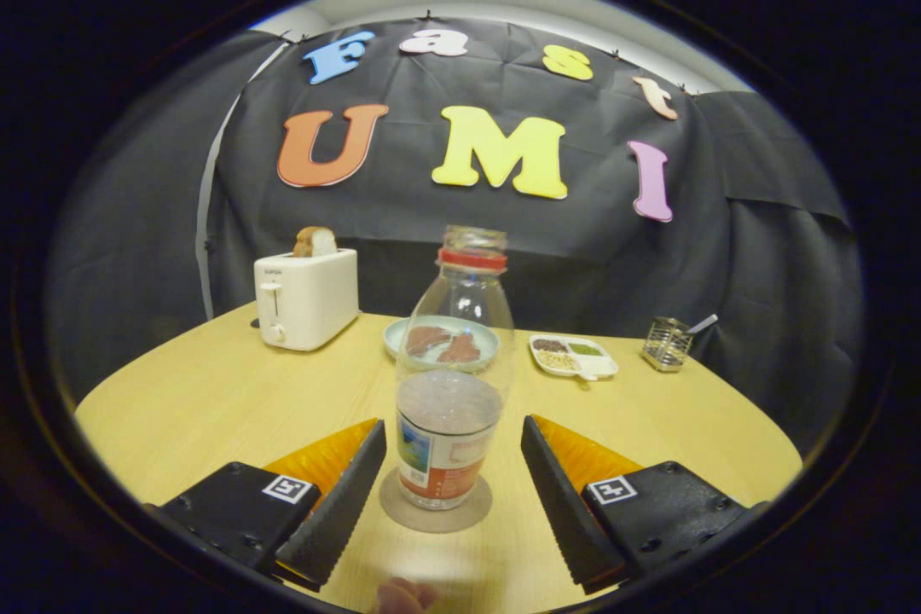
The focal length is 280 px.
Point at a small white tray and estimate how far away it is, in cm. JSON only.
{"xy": [596, 365], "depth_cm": 42.3}
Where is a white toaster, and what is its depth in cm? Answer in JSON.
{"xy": [308, 295], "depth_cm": 36.9}
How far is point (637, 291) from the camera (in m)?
0.673
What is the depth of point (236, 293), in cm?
64.5
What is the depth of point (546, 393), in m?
0.352
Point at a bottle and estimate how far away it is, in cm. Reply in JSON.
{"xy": [456, 352], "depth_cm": 11.9}
